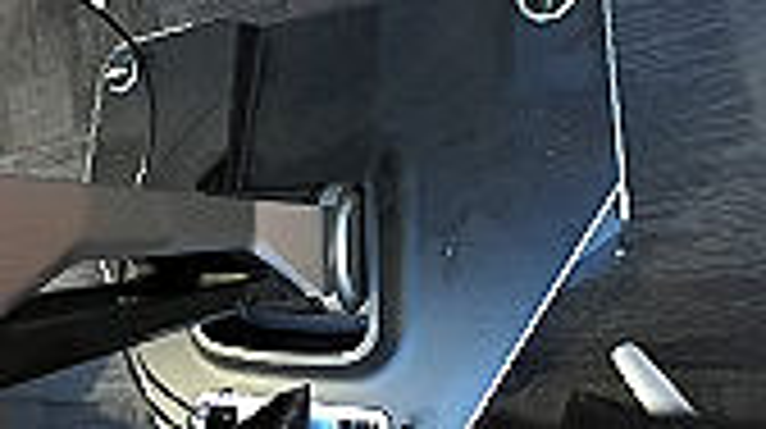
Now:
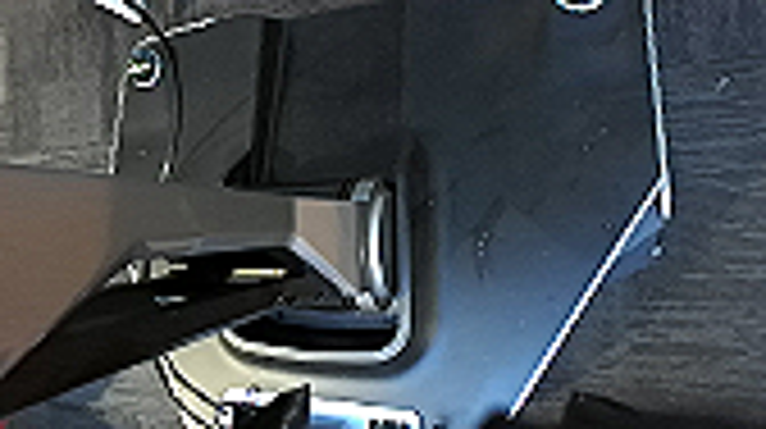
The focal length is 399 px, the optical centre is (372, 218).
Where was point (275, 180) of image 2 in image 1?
[250, 184]
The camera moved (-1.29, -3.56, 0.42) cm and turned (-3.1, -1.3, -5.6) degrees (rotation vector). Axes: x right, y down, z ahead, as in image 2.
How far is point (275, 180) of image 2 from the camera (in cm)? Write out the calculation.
Same point in image 1: (250, 184)
Lens distortion: small
Without the rotation = (250, 184) rotated by (3.1, 1.3, 5.6) degrees = (264, 151)
Parallax in y = 151 − 180 = -29 px
Pixels from centre = 151 − 218 = -67 px
Depth = (focal length × move down − pixels from centre × move ahead) / parallax = (399 × (-3.56) − (-67) × 0.42) / (-29) = (-1420.44 − (-28.14)) / (-29) = -1392.3 / (-29) = 48.0 cm
